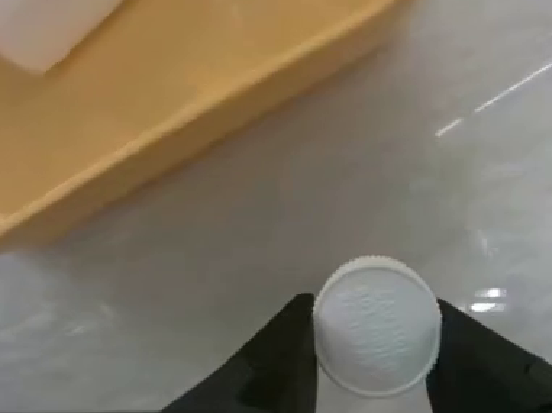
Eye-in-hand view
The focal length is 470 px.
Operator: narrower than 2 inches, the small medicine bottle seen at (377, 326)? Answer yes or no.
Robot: yes
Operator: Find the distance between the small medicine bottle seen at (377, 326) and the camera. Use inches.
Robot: 3.5 inches
